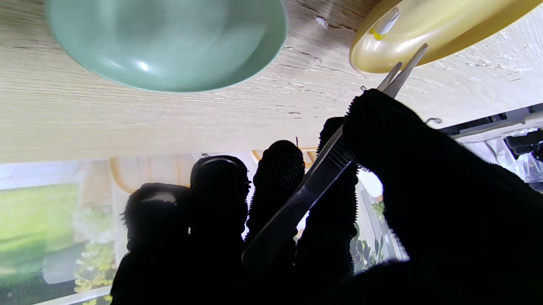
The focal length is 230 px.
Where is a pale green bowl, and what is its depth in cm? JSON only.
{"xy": [166, 42], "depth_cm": 12.4}
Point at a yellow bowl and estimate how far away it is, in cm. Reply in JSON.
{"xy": [420, 34], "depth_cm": 15.6}
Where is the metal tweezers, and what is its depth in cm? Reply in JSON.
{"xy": [326, 165], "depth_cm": 9.0}
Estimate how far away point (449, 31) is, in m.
0.16
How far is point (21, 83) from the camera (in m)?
0.15
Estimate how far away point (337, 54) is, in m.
0.18
